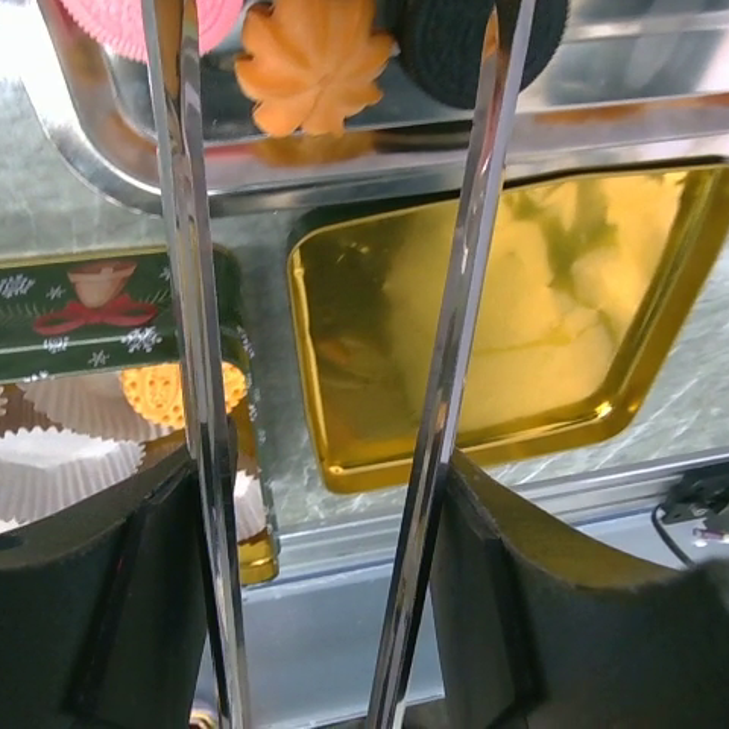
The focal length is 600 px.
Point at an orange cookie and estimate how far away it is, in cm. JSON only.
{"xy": [313, 59], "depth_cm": 15.7}
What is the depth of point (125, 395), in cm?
22.8
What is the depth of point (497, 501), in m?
0.10
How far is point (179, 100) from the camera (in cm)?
9.3
